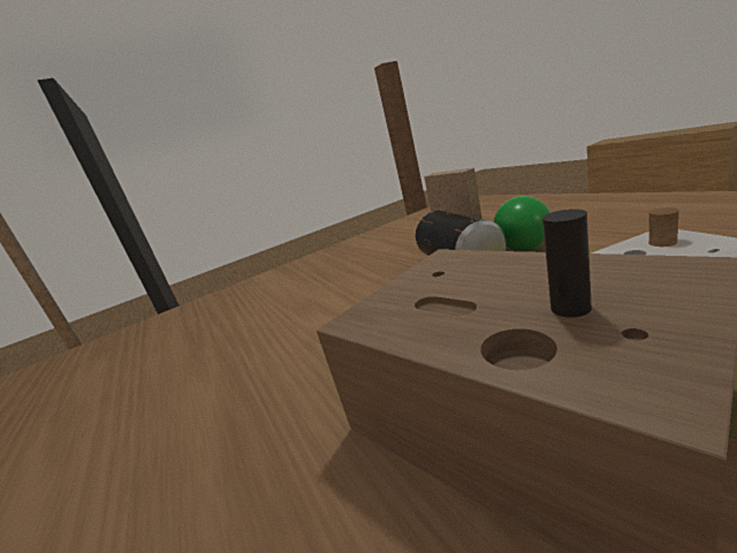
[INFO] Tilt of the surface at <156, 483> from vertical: 90°
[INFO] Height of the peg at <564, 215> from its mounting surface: 1.8 inches
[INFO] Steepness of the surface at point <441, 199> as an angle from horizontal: 90°
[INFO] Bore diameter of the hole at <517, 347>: 1.2 inches
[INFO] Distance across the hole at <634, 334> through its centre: 0.3 inches
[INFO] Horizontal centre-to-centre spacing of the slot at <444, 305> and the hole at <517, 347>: 2.3 inches
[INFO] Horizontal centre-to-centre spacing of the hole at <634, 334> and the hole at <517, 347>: 1.8 inches
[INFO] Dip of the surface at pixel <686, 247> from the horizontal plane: 0°
